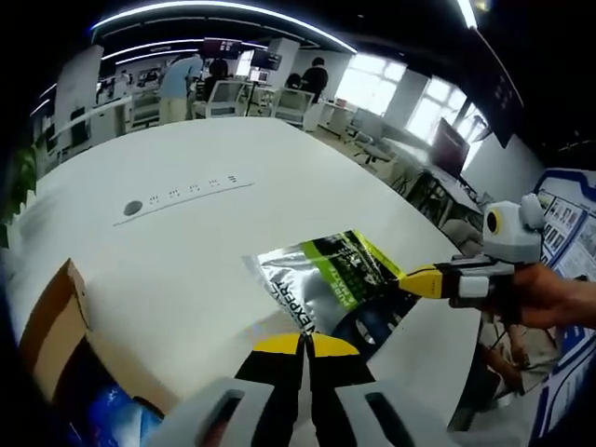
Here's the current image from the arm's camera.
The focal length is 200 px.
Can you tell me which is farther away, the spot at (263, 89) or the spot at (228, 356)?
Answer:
the spot at (263, 89)
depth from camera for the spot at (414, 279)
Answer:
roughly 170mm
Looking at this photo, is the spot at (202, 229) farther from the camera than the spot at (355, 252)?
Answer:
yes
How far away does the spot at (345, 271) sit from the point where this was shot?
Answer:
roughly 176mm
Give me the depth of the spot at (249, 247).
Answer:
roughly 270mm
